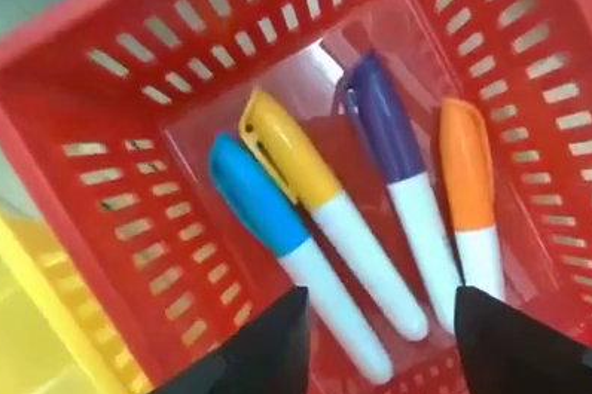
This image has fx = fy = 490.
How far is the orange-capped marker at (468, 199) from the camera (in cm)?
14.6
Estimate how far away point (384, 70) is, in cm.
14.1
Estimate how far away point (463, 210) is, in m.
0.139
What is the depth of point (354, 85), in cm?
14.0
